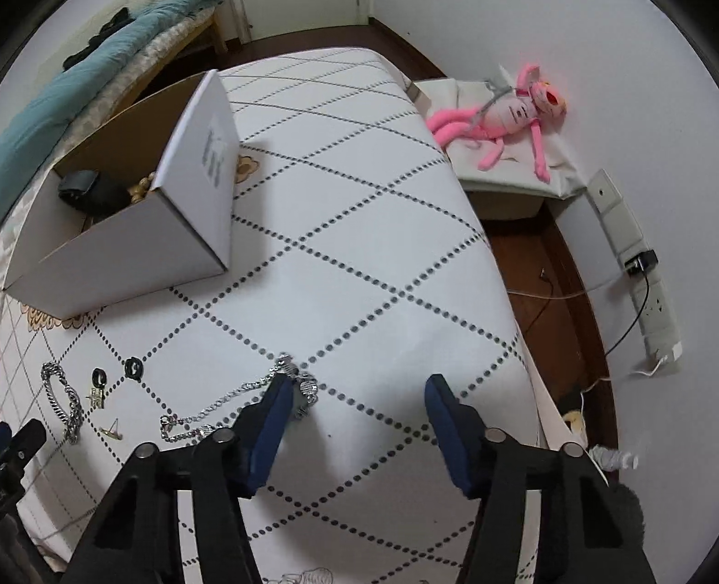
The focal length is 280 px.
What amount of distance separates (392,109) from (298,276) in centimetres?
16.4

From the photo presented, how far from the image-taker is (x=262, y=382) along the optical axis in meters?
0.123

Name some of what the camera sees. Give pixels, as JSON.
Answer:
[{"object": "thin chain", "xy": [228, 398]}]

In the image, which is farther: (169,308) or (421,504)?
(169,308)

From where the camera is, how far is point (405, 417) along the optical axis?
0.117 meters

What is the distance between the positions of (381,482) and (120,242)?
161 mm

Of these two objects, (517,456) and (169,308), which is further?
(169,308)

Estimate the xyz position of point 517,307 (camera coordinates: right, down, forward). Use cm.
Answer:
(37.3, 3.2, 59.4)

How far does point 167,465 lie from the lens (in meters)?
0.058

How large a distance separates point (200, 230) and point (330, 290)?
0.229 feet

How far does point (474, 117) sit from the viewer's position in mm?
525

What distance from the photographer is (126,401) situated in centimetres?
11.5

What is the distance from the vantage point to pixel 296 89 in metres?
0.218

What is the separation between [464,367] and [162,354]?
0.525ft

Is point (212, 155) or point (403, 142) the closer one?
point (212, 155)

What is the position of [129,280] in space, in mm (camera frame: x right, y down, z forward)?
(-131, -9, 122)

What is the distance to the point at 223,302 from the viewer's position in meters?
0.138

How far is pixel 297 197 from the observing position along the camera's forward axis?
0.163 m
